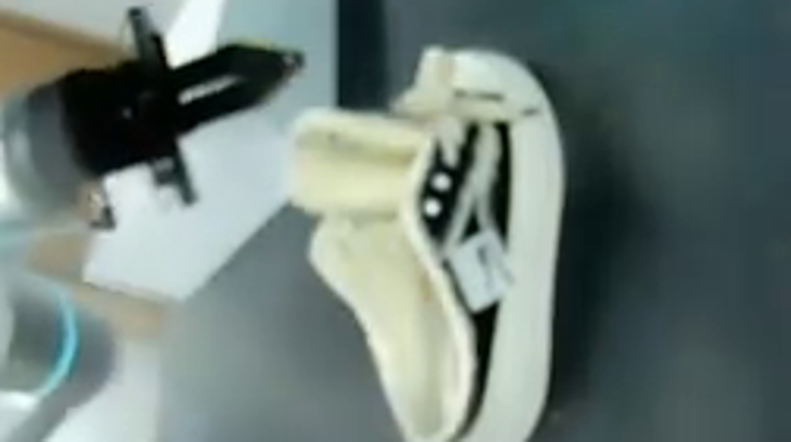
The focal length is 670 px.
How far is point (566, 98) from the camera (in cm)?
39.0
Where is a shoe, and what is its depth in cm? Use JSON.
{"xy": [447, 261], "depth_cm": 33.4}
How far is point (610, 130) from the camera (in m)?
0.355
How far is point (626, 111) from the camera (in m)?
0.346
